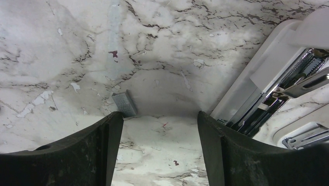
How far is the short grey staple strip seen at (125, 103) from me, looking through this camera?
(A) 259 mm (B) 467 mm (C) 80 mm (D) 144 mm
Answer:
(D) 144 mm
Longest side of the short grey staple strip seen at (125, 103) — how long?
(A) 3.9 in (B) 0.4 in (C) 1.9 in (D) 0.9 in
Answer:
(D) 0.9 in
